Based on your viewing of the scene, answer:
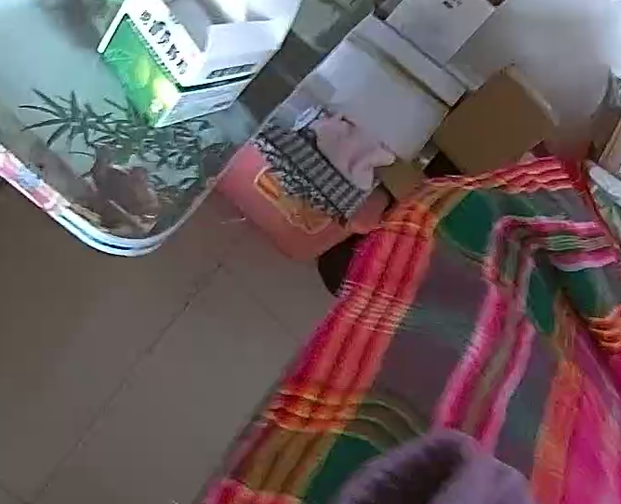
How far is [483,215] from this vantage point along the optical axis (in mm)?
350

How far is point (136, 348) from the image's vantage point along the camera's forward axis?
0.952 meters

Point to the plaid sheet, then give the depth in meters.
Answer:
[402, 327], 0.272 meters

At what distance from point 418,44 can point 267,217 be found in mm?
516

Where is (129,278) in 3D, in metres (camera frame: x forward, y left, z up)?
(1.013, 0.330, -0.041)

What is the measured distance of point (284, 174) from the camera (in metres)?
1.041

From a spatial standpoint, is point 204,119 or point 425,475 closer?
point 425,475

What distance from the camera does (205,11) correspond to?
1.240ft

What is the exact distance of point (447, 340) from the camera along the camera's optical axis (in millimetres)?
271

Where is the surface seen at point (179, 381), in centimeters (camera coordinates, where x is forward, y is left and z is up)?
(96.9, 23.1, -22.4)

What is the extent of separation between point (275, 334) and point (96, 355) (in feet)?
1.251

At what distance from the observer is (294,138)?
111.9 centimetres

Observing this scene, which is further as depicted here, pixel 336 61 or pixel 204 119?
pixel 336 61

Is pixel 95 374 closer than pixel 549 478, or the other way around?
pixel 549 478

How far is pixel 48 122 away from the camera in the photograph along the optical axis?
1.151 ft

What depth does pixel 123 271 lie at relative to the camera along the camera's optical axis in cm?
101.1

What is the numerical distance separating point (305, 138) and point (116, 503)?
0.765 meters

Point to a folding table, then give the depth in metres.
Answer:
(5, 67), 0.349 metres

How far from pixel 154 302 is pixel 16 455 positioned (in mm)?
383
